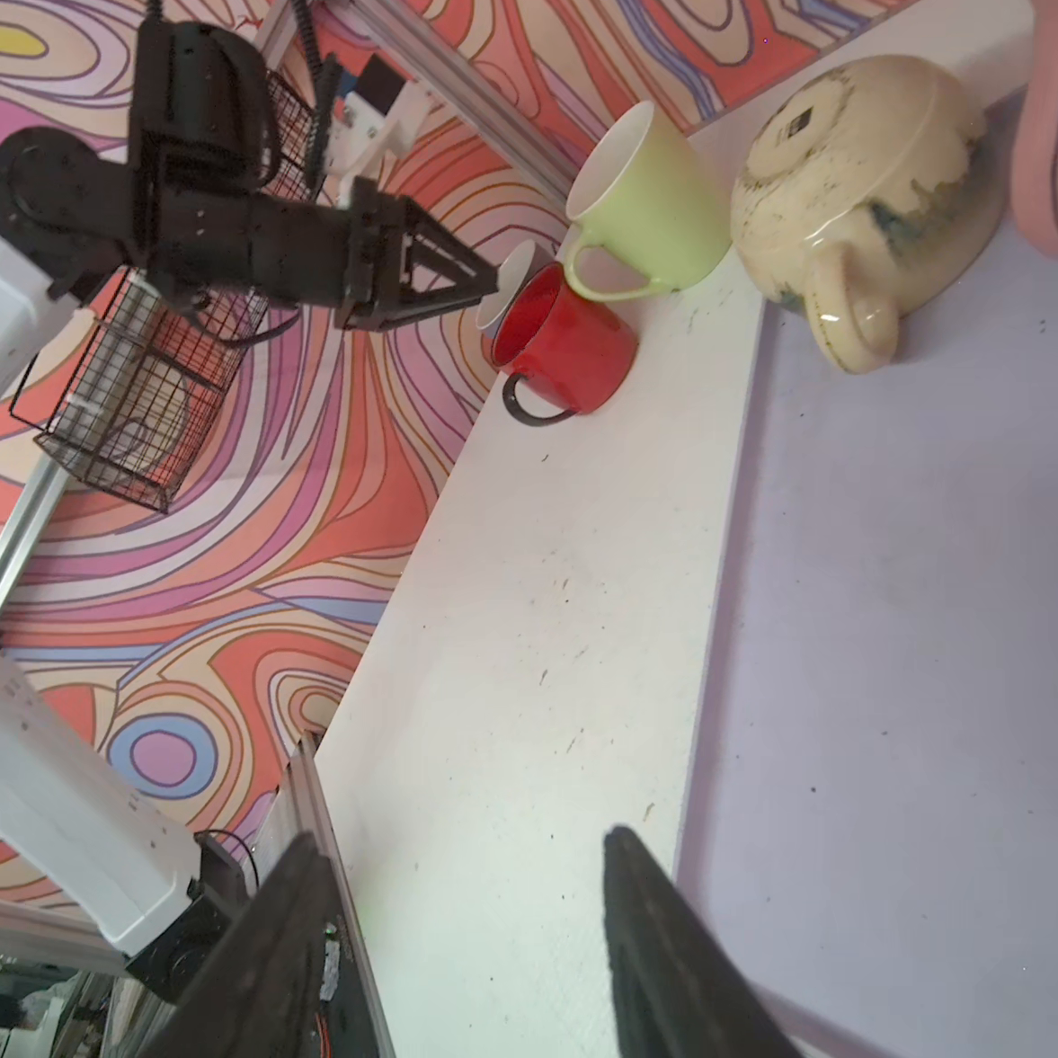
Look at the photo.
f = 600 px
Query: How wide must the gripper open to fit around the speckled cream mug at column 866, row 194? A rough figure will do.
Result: 11cm
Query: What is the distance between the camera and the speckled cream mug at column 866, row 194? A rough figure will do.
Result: 25cm
